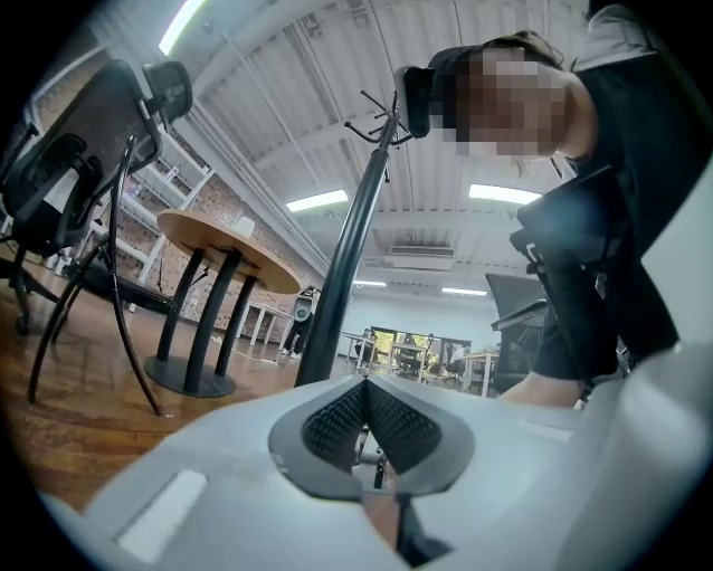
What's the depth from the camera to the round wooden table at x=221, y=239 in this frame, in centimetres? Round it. 59cm.
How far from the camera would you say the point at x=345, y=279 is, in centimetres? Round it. I'd say 29cm.
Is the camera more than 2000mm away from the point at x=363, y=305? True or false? true
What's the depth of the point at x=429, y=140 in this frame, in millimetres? Its depth is about 1673mm.
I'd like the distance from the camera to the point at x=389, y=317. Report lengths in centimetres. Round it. Approximately 527cm.
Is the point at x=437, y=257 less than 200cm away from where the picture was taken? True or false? false
